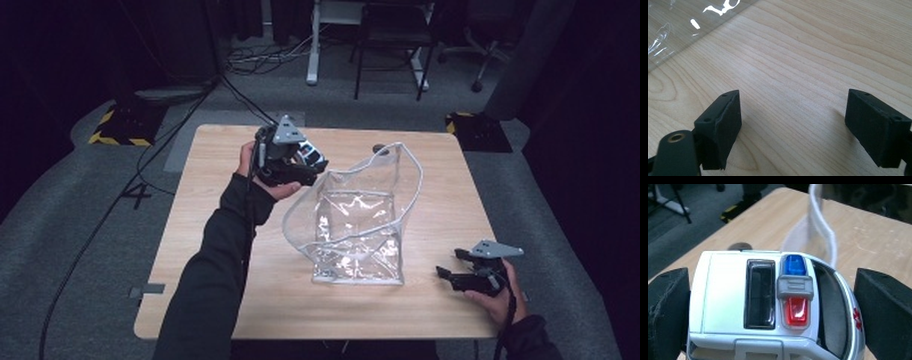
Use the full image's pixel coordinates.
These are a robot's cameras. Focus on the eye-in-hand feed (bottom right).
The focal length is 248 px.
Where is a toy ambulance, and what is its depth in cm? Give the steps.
Location: (772, 319)
Edges: (689, 314), (862, 324)
Size in pixels = sqrt((862 - 689)^2 + (324 - 314)^2) = 173 px
Real size ≈ 6.0 cm
Depth = focal length * real size / size in pixels = 248 * 6.0 / 173 = 8.6 cm
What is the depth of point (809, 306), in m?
0.080
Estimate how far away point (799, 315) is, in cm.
7.7
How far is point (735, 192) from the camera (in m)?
1.961
